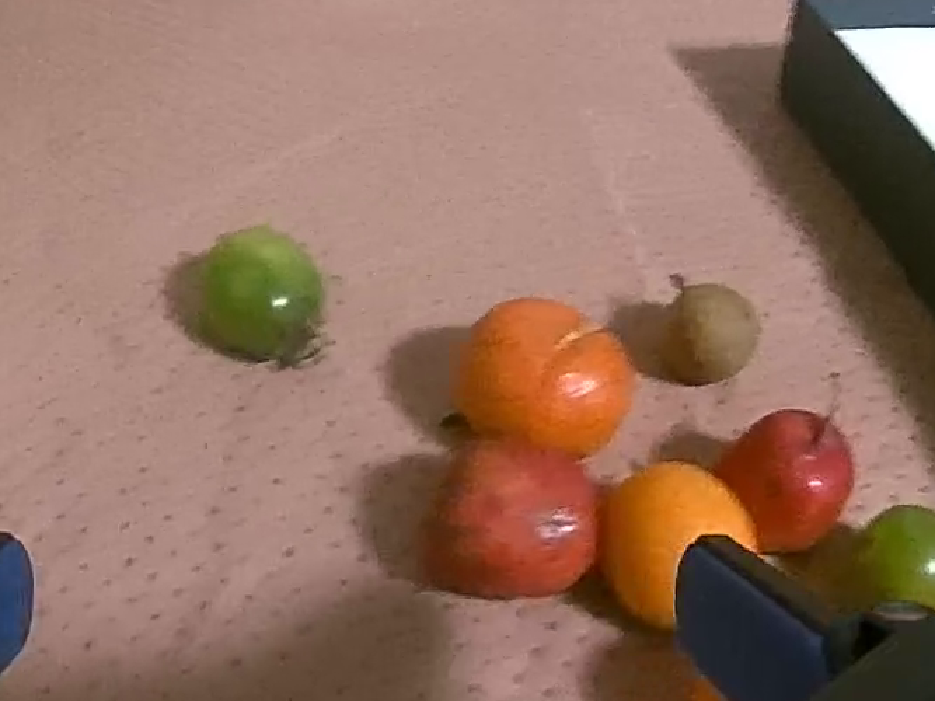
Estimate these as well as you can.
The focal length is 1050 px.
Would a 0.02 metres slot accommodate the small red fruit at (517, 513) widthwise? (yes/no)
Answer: no
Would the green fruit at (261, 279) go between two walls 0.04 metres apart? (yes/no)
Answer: yes
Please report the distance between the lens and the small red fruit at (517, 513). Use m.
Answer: 0.198
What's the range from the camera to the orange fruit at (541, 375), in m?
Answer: 0.223
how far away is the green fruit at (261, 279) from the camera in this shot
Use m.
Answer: 0.253
